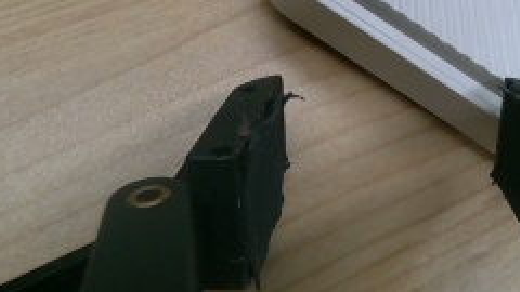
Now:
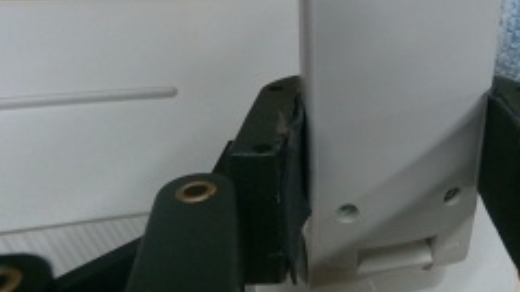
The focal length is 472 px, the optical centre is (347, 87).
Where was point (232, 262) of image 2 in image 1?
on the gripper
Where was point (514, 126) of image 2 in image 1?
on the gripper
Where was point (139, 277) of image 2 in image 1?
on the gripper
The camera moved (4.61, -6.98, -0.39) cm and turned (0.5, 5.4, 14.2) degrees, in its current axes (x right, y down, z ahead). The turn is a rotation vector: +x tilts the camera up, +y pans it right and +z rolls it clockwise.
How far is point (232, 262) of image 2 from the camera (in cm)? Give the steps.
Match in image 1: it moves with the camera, so can't triangulate
Estimated depth ≈ 5.6 cm
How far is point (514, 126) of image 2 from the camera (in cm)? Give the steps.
Match in image 1: it moves with the camera, so can't triangulate
Estimated depth ≈ 8.2 cm
